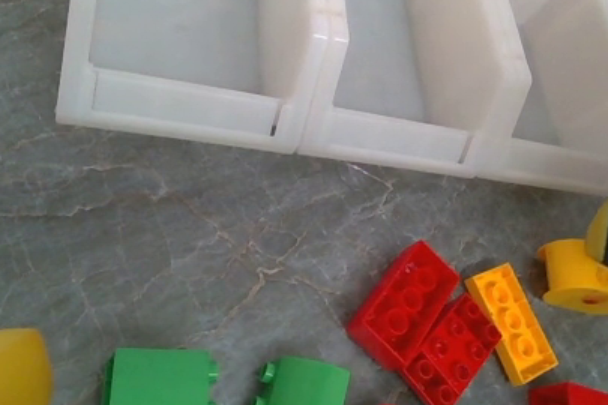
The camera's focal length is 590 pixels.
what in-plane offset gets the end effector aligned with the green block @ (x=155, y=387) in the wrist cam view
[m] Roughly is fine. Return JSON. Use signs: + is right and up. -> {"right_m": -0.07, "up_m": -0.12}
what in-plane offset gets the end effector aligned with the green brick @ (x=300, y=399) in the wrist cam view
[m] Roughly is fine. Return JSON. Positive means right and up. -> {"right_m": -0.01, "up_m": -0.14}
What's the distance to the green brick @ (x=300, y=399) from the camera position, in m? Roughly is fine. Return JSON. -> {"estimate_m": 0.26}
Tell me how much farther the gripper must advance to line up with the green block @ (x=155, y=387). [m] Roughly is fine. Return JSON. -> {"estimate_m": 0.10}
